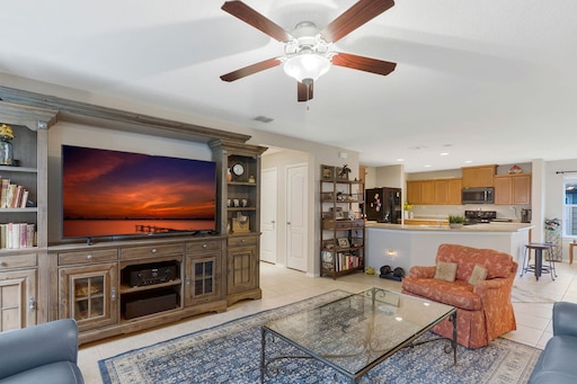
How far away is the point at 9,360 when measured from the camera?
1.39 meters

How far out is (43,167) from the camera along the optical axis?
2485 mm

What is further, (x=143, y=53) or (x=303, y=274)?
(x=303, y=274)

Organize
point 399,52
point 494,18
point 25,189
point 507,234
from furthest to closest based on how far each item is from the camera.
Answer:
point 507,234 > point 25,189 > point 399,52 > point 494,18

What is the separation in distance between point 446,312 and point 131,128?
3.53 metres

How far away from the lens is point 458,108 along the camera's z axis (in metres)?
3.32

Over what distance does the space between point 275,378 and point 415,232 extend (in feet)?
12.1

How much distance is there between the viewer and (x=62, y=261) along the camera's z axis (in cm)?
251

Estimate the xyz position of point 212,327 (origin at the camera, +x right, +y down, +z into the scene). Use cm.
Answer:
(-81, 145, 301)

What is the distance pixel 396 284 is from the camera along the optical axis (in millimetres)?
4685

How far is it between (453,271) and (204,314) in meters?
2.88

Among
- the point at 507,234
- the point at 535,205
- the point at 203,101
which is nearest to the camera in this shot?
the point at 203,101

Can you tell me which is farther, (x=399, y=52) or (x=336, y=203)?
(x=336, y=203)

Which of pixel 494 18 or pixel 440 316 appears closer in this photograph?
pixel 494 18

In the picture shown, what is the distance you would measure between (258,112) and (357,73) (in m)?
1.41

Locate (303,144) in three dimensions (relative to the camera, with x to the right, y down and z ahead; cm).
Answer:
(27, -80, 501)

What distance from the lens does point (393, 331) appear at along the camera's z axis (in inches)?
78.9

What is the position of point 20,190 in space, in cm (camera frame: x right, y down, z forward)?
(-229, 0, 250)

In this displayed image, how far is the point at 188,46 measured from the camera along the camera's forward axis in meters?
2.14

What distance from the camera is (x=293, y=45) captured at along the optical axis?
1799mm

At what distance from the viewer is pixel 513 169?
23.2 ft

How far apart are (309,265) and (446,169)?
5.64 meters

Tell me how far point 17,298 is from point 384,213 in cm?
660
